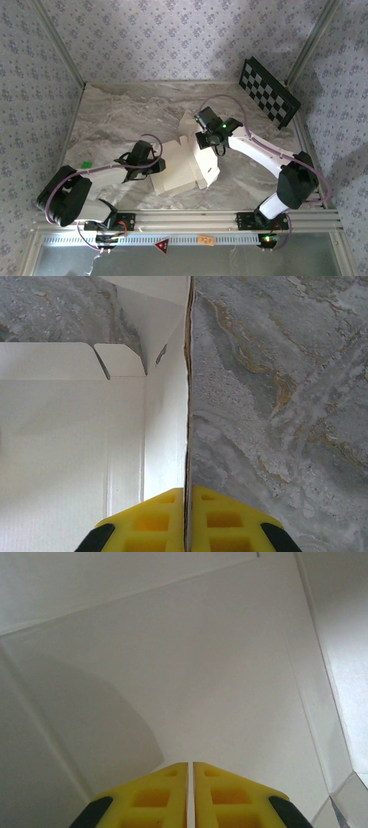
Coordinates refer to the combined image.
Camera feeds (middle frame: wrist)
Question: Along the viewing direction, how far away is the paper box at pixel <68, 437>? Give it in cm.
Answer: 22.1 centimetres.

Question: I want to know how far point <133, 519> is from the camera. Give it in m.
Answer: 0.068 metres.

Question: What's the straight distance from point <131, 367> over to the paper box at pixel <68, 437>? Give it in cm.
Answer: 9.3 centimetres.

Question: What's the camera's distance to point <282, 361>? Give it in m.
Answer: 0.225 metres.

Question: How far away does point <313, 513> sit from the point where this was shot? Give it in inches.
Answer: 8.6 inches.

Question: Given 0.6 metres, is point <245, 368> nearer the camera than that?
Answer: Yes.

